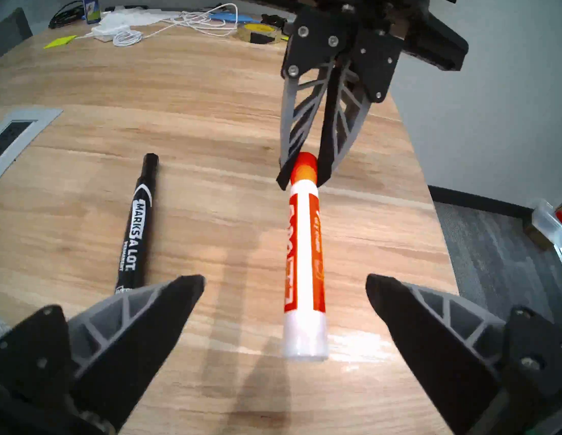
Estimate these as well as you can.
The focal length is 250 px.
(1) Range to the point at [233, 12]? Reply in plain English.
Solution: Seen from the camera, the point at [233, 12] lies at a depth of 724 mm.
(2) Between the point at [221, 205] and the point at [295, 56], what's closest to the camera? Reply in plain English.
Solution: Comparing the point at [221, 205] with the point at [295, 56], the nearer to the camera is the point at [295, 56].
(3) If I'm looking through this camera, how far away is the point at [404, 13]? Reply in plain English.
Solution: Measured from the camera, the point at [404, 13] is 101 mm away.
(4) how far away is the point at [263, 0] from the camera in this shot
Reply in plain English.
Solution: The depth at the point at [263, 0] is 110 mm.
